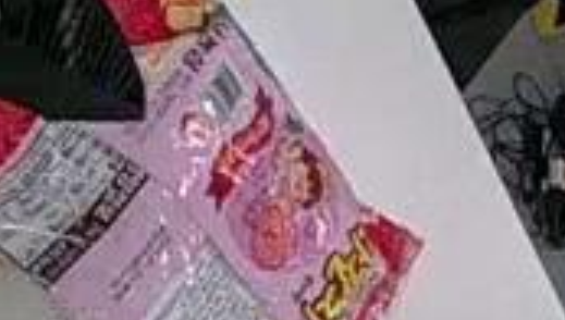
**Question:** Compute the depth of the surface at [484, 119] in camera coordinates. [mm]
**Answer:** Around 1856 mm

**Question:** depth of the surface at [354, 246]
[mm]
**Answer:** Around 357 mm

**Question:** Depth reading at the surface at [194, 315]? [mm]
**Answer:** Around 292 mm

